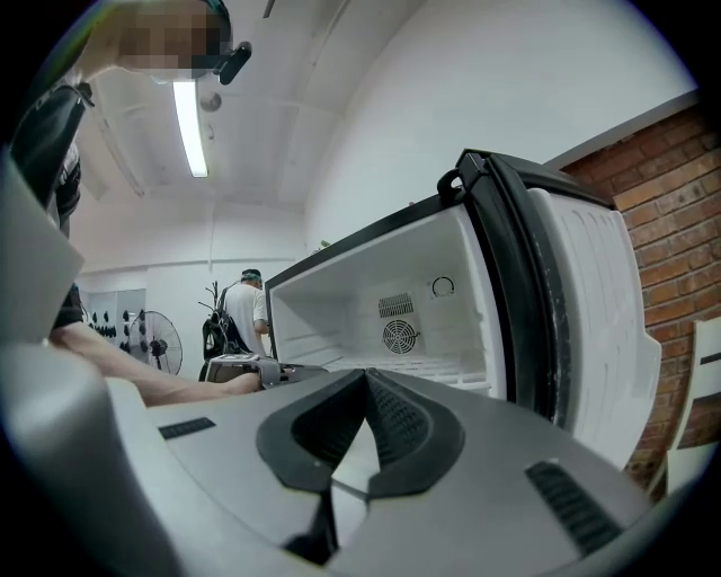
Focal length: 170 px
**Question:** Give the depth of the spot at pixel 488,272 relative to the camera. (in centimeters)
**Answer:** 13.5 centimeters

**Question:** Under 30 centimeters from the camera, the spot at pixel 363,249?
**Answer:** Yes

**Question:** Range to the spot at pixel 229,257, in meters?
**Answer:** 2.101 meters

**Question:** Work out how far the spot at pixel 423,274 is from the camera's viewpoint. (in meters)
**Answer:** 0.365 meters

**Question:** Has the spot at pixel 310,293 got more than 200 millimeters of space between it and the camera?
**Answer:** Yes

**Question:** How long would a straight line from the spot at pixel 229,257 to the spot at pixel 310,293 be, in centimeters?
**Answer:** 256.7 centimeters

